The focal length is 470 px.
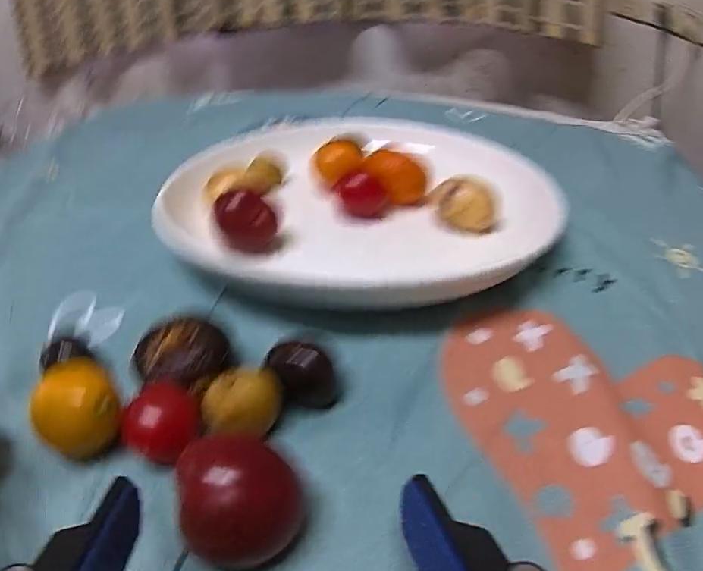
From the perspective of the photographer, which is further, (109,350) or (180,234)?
(180,234)

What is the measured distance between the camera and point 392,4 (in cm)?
84.4

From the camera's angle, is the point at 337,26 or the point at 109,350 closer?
the point at 109,350

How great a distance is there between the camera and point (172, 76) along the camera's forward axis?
42.93 inches

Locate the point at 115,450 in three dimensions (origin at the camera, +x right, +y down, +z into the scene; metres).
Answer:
(-0.091, 0.063, 0.155)

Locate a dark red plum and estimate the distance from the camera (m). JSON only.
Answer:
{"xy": [239, 500], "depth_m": 0.111}

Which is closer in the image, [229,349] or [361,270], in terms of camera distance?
[229,349]

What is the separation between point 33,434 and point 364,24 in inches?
41.71

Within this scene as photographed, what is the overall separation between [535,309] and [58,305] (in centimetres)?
26.6

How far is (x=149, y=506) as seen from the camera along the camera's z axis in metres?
0.137

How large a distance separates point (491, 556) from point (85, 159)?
54.4 centimetres

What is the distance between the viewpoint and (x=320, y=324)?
0.712 ft

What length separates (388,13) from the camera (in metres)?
0.859

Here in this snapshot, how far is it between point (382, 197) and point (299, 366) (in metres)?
0.152

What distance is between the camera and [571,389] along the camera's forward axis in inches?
7.16

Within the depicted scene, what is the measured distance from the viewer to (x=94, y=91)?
1.127 m

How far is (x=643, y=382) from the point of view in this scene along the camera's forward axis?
0.183 metres

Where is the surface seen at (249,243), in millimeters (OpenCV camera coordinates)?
(-54, -24, 249)
